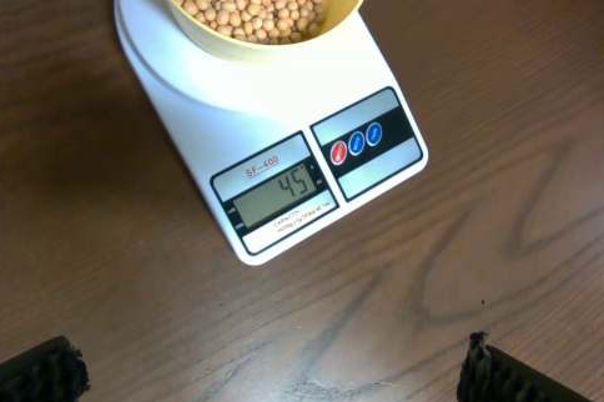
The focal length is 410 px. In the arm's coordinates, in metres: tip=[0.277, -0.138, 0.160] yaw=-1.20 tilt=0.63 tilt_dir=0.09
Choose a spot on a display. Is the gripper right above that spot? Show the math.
Display: pixel (290, 186)
Going straight down, the gripper lands at: (221, 313)
Offset right in the picture ≈ 0.038 m
Offset up in the picture ≈ 0.079 m
Picture right, in the arm's axes = (cos(yaw), sin(yaw)) = (cos(-1.20), sin(-1.20)) = (0.362, -0.932)
Picture up, in the arm's axes = (-sin(yaw), cos(yaw)) = (0.932, 0.362)
Move = offset right · picture right + offset up · picture up = 0.038 · (0.362, -0.932) + 0.079 · (0.932, 0.362) = (0.087, -0.007) m
Goal = tip + move = (0.277, -0.138) + (0.087, -0.007) = (0.364, -0.145) m
Length of the move = √(0.087² + (-0.007)²) = 0.087 m
Lined up (within 0.02 m)? 0.087 ≥ 0.02, so no
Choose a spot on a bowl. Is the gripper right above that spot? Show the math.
Bowl: pixel (226, 48)
Going straight down, the gripper lands at: (221, 313)
Offset right in the picture ≈ -0.008 m
Offset up in the picture ≈ 0.134 m
Picture right, in the arm's axes = (cos(yaw), sin(yaw)) = (cos(-1.20), sin(-1.20)) = (0.362, -0.932)
Picture up, in the arm's axes = (-sin(yaw), cos(yaw)) = (0.932, 0.362)
Move = offset right · picture right + offset up · picture up = -0.008 · (0.362, -0.932) + 0.134 · (0.932, 0.362) = (0.122, 0.056) m
Goal = tip + move = (0.277, -0.138) + (0.122, 0.056) = (0.399, -0.082) m
Length of the move = √(0.122² + 0.056²) = 0.134 m
Lined up (within 0.02 m)? 0.134 ≥ 0.02, so no
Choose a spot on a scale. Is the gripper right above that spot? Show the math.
Scale: pixel (298, 139)
Going straight down, the gripper lands at: (221, 313)
Offset right in the picture ≈ 0.043 m
Offset up in the picture ≈ 0.110 m
Picture right, in the arm's axes = (cos(yaw), sin(yaw)) = (cos(-1.20), sin(-1.20)) = (0.362, -0.932)
Picture up, in the arm's axes = (-sin(yaw), cos(yaw)) = (0.932, 0.362)
Move = offset right · picture right + offset up · picture up = 0.043 · (0.362, -0.932) + 0.110 · (0.932, 0.362) = (0.118, 0.000) m
Goal = tip + move = (0.277, -0.138) + (0.118, 0.000) = (0.395, -0.138) m
Length of the move = √(0.118² + 0.000²) = 0.118 m
Lined up (within 0.02 m)? 0.118 ≥ 0.02, so no
